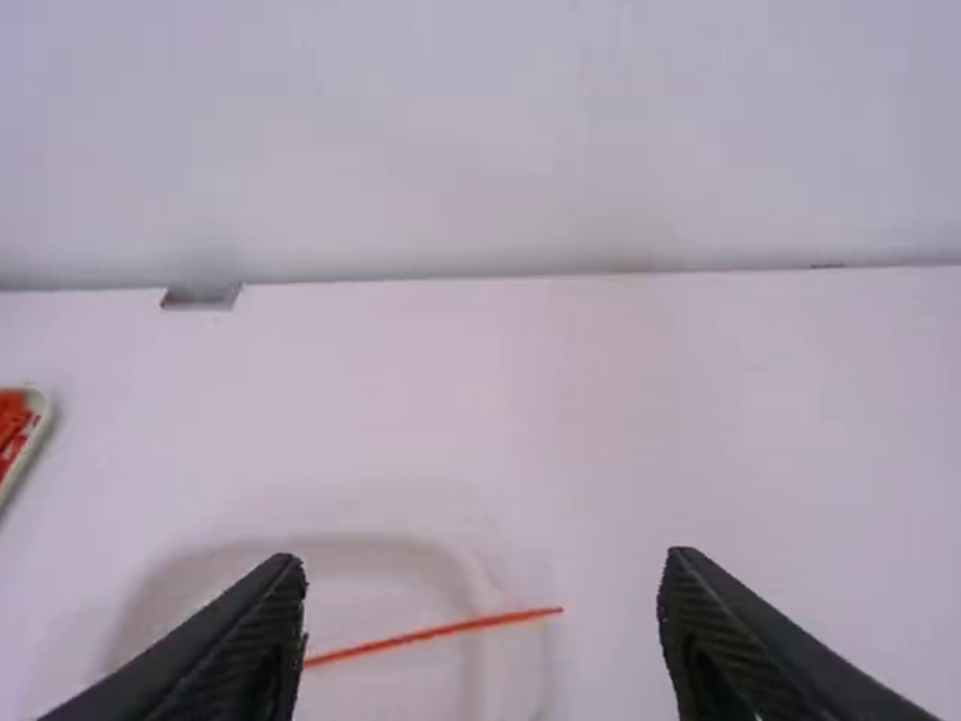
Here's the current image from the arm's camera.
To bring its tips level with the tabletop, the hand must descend 24cm.
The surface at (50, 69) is 18cm above the tabletop.
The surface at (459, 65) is 17cm above the tabletop.
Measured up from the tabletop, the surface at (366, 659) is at 0cm.
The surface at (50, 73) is 18cm above the tabletop.
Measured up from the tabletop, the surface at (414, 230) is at 4cm.
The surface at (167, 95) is 16cm above the tabletop.
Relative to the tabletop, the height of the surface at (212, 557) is 3cm.
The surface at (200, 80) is 17cm above the tabletop.
